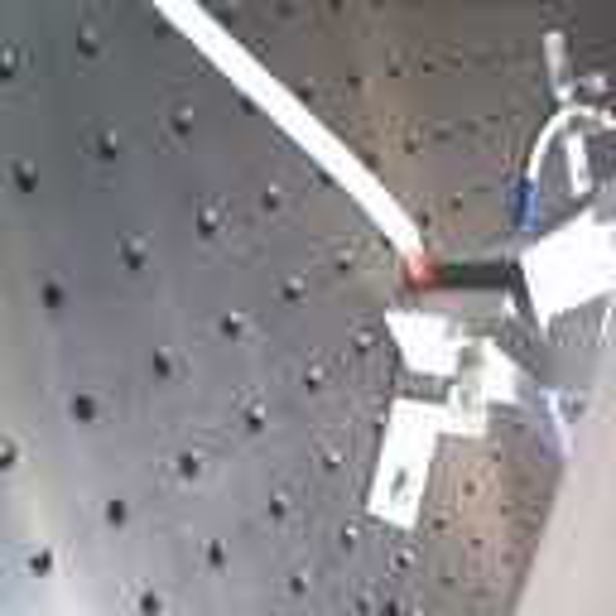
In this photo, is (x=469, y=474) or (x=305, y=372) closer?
(x=305, y=372)

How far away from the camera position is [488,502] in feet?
0.77

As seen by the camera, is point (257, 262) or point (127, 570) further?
point (257, 262)

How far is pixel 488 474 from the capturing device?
0.23m

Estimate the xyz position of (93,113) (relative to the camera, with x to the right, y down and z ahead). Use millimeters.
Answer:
(-59, -41, 129)

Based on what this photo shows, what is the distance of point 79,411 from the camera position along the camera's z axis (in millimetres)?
130

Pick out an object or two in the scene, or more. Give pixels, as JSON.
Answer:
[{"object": "cable", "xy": [300, 122]}]

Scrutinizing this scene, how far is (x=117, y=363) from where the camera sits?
133 millimetres

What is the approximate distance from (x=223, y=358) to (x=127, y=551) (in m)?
0.05

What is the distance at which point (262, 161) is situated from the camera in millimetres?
162

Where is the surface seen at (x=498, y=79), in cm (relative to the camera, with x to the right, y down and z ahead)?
(10.5, -9.2, 25.0)

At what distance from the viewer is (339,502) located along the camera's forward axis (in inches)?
7.00

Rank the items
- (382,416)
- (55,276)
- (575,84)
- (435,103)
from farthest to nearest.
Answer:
(575,84)
(435,103)
(382,416)
(55,276)

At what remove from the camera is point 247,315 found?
157 mm

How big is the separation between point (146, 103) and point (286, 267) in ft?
0.20

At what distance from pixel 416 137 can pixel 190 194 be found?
0.10 metres

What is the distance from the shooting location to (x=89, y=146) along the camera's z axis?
12.9 cm
